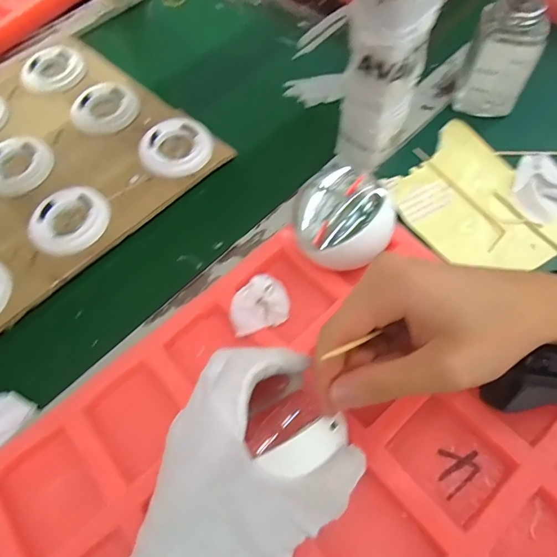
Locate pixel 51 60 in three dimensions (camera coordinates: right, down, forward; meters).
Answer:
(-0.270, -0.260, 0.505)

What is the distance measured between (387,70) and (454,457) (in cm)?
28.3

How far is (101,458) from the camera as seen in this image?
284 millimetres

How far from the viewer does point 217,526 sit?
0.665 ft

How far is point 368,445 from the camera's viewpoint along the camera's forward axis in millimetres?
278

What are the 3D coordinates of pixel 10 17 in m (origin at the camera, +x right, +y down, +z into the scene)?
(-0.347, -0.337, 0.548)

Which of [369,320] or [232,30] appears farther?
[232,30]

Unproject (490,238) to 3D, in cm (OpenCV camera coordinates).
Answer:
(18.9, -3.6, 37.7)

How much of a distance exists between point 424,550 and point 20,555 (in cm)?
24.6

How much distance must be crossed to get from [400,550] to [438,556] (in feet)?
0.07

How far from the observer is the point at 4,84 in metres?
0.50

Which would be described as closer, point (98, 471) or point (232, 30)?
point (98, 471)

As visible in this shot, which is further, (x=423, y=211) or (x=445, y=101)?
(x=445, y=101)

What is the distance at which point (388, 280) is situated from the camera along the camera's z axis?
0.21 metres

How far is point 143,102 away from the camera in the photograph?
18.55 inches

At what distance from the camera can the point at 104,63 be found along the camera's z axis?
1.656 feet

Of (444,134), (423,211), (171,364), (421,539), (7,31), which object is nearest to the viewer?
(421,539)

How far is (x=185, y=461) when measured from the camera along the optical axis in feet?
0.72

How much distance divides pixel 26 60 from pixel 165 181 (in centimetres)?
27.8

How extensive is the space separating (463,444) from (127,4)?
2.161 feet

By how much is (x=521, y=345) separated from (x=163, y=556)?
0.20 metres

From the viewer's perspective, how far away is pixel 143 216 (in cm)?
40.9

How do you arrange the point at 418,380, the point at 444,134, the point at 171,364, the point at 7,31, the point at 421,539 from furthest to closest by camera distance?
the point at 7,31, the point at 444,134, the point at 171,364, the point at 421,539, the point at 418,380
